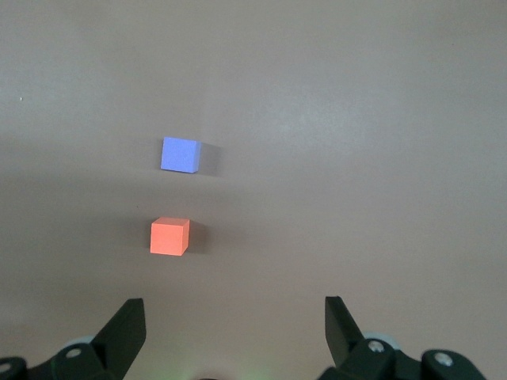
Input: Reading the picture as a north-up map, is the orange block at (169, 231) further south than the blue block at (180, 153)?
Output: Yes
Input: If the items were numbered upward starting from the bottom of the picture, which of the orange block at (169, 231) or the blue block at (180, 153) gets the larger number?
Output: The blue block
